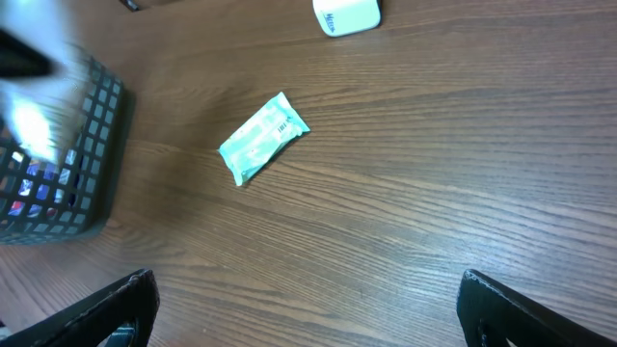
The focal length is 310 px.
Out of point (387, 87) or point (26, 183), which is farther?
point (26, 183)

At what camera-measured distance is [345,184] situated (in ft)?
1.265

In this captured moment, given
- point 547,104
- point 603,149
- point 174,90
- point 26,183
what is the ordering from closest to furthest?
1. point 603,149
2. point 547,104
3. point 26,183
4. point 174,90

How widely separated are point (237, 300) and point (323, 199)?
17.0 centimetres

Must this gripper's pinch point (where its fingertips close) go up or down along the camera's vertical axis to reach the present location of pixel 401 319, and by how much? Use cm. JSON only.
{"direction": "down", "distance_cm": 11.0}

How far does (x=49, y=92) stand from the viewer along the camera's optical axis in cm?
28.9

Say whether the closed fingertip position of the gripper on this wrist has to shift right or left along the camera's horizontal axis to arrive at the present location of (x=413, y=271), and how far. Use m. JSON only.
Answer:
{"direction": "right", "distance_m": 0.109}

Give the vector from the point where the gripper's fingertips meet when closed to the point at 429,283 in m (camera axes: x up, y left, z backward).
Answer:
(-0.075, -0.122, -0.210)

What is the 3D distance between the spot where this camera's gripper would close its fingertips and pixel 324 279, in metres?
0.276

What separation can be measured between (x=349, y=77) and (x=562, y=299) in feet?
1.109

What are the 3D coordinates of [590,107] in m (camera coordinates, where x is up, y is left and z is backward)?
(0.061, -0.271, -0.295)

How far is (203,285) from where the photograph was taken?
1.416 ft

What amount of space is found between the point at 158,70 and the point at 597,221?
2.546 feet

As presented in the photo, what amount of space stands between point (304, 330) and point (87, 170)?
510mm

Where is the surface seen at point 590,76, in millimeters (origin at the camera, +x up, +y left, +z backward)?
(93, -279, -304)

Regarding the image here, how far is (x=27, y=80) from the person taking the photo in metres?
0.275

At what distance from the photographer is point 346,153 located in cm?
40.1

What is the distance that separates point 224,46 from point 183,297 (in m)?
0.460

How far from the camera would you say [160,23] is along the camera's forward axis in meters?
0.783

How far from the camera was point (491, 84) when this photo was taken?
0.346 meters

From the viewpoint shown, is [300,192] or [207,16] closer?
[300,192]

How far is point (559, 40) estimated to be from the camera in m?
0.329

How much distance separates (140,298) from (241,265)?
1.126ft

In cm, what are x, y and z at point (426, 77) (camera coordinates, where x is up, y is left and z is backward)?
(11.7, -15.0, -38.6)

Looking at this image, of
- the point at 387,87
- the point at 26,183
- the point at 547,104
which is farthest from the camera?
the point at 26,183

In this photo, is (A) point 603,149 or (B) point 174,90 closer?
(A) point 603,149

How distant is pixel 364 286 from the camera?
332 millimetres
